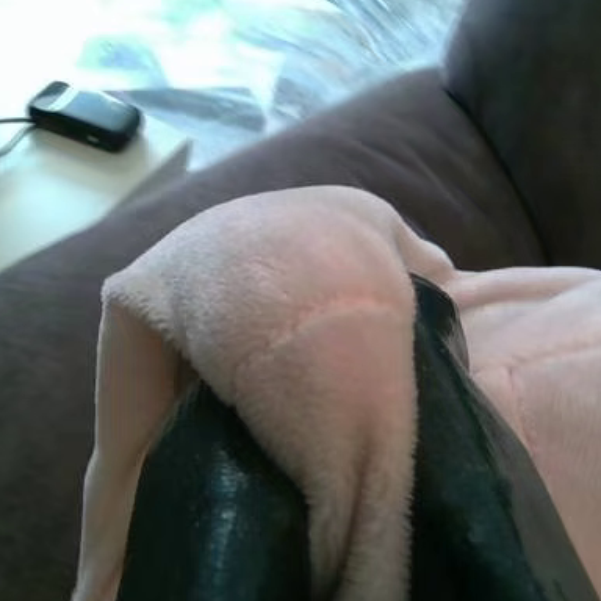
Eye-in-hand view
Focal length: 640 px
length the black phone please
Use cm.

12.4

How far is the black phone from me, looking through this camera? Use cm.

73.0

